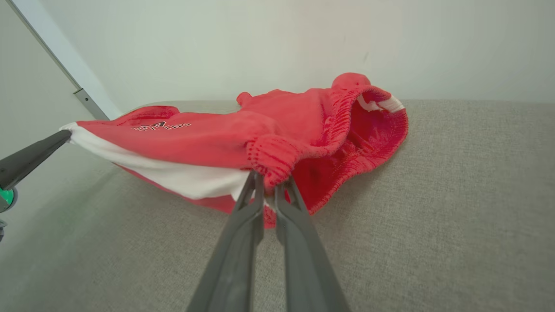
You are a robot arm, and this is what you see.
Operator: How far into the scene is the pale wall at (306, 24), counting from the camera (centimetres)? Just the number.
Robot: 41.9
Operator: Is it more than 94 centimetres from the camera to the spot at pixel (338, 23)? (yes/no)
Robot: No.
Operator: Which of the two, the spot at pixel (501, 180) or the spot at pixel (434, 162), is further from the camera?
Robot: spot at pixel (434, 162)
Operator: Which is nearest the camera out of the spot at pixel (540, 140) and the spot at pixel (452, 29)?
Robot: spot at pixel (540, 140)
